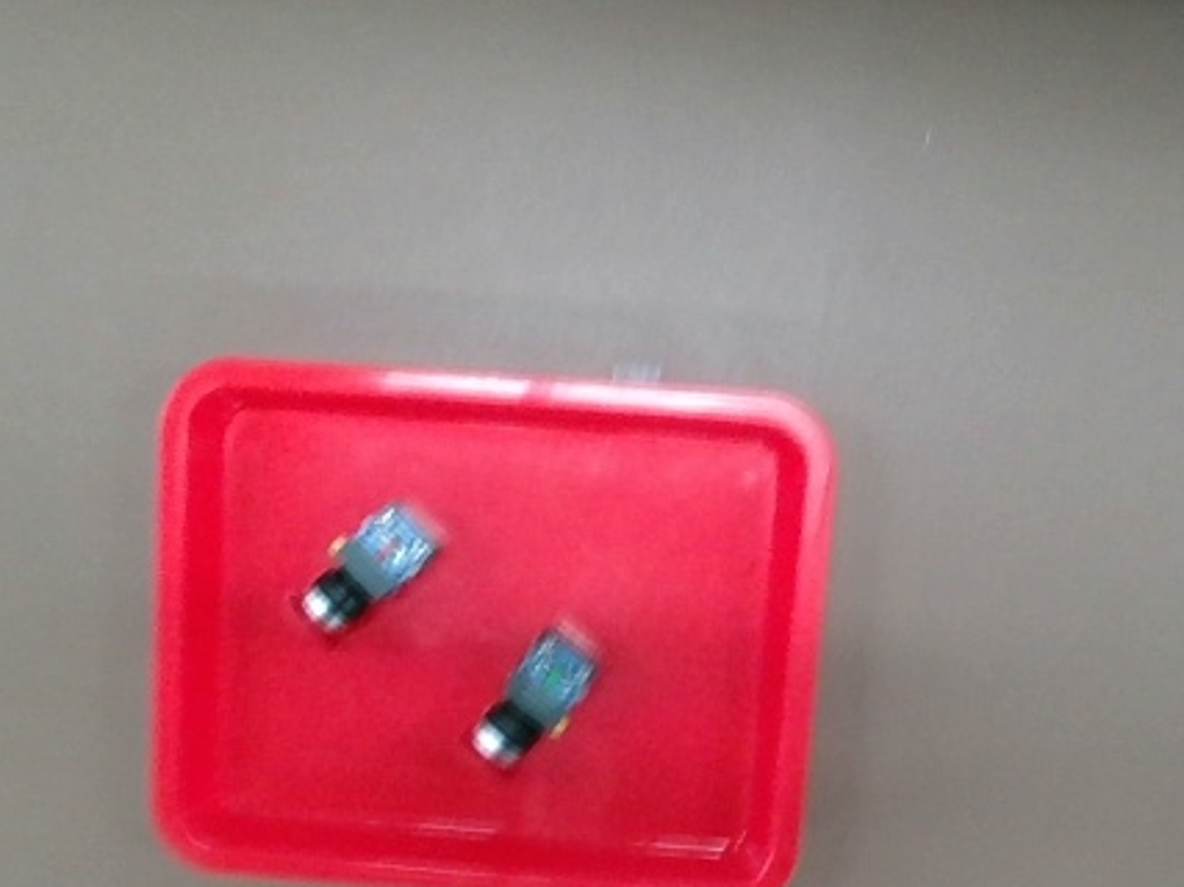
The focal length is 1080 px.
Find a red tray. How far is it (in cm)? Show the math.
Pixel: (239, 730)
Opposite edges: (156, 616), (818, 658)
Apparent size = √((818 - 156)² + (658 - 616)²) = 663 px
Actual size ≈ 33.7 cm
Depth = focal length × actual size / apparent size = 1080 × 33.7 / 663 = 54.9 cm
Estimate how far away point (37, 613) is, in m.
0.587
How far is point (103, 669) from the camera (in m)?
0.590
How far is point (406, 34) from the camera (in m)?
0.541
